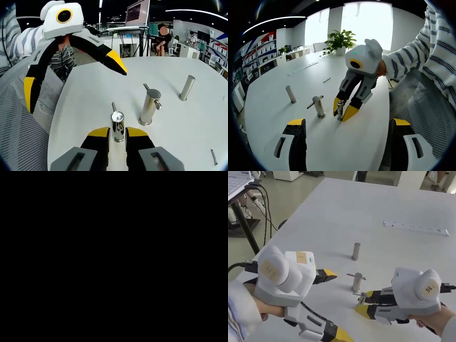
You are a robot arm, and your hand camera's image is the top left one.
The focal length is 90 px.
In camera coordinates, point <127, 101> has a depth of 18.2 cm.
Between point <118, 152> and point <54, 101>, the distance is 22.0 cm.
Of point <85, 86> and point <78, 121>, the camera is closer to point <78, 121>.
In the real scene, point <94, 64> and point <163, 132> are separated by 37.6 cm, point to point.
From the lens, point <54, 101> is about 20.9 cm away.
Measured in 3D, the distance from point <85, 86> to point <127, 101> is 13.0 cm.
